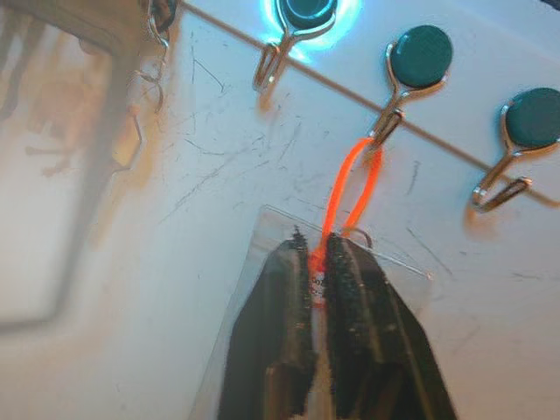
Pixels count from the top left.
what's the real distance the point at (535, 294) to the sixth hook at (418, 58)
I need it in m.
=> It's about 0.092 meters.
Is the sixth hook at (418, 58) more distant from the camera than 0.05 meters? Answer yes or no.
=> yes
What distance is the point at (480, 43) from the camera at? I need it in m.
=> Its depth is about 0.119 meters.
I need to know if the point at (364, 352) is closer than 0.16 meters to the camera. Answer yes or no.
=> yes
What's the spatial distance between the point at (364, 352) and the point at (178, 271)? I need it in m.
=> Looks like 0.085 meters.
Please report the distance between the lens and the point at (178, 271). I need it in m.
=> 0.133 meters.
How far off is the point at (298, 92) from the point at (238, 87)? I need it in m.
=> The distance is about 0.022 meters.
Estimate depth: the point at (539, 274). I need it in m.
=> The depth is 0.124 meters.
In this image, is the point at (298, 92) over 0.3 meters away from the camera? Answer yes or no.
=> no
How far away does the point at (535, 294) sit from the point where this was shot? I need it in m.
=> I'd say 0.125 meters.
